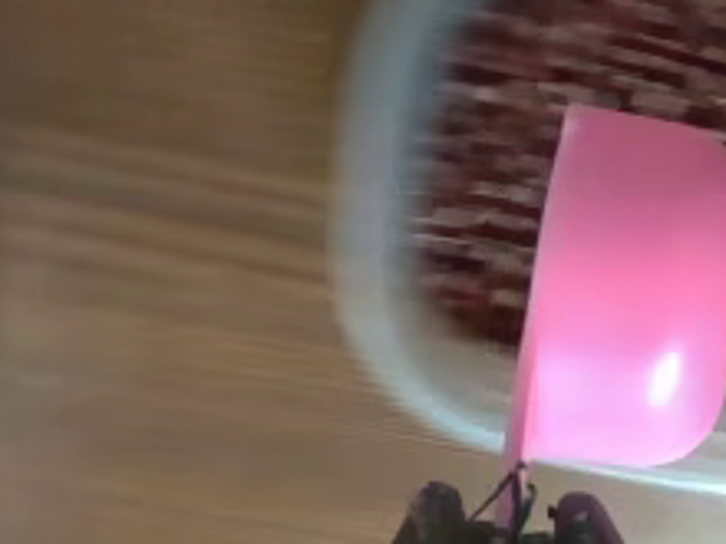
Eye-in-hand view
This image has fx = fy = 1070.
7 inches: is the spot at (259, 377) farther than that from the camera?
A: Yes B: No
A
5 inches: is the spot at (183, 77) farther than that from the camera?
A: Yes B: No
A
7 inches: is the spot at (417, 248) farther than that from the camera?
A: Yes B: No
A
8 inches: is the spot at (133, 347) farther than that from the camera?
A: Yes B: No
A
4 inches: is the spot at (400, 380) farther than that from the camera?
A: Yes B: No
A
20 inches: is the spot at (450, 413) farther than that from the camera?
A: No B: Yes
A
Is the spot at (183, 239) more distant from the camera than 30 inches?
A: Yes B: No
B
